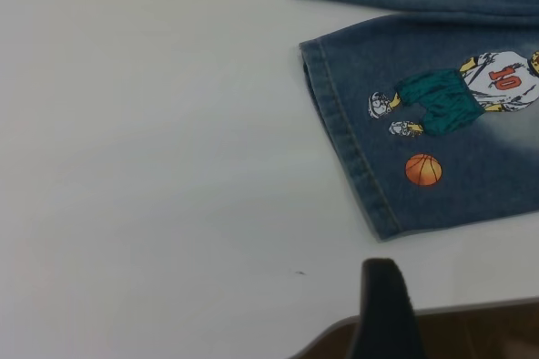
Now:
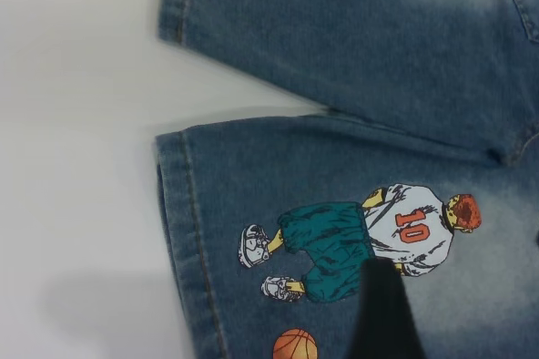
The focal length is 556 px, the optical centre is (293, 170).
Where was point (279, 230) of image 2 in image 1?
[396, 93]
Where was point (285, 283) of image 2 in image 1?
[406, 125]
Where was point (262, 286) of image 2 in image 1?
[389, 128]
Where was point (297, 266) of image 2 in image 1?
[414, 113]
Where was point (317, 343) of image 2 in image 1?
[439, 162]
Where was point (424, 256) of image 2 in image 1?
[520, 97]
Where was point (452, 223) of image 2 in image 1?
out of view
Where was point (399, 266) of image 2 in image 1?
[499, 106]
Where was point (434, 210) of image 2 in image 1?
[522, 65]
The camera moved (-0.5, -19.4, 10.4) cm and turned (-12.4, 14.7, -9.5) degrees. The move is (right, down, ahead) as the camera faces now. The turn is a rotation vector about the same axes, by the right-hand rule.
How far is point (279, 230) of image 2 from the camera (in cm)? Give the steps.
In image 1: (396, 93)
Lens distortion: small
Without the rotation = (396, 93) rotated by (12.4, -14.7, 9.5) degrees = (276, -26)
Parallax in y = -26 − 230 = -256 px
Pixels from centre = -26 − 170 = -196 px
Depth = (focal length × move down − pixels from centre × move ahead) ÷ parallax = (556 × (-19.4) − (-196) × 10.4) ÷ (-256) = (-10786.4 − (-2038.4)) ÷ (-256) = -8748 ÷ (-256) = 34.2 cm
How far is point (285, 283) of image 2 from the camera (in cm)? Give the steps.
In image 1: (406, 125)
Lens distortion: small
Without the rotation = (406, 125) rotated by (12.4, -14.7, 9.5) degrees = (280, 10)
Parallax in y = 10 − 283 = -273 px
Pixels from centre = 10 − 170 = -160 px
Depth = (focal length × move down − pixels from centre × move ahead) ÷ parallax = (556 × (-19.4) − (-160) × 10.4) ÷ (-273) = (-10786.4 − (-1664)) ÷ (-273) = -9122.4 ÷ (-273) = 33.4 cm
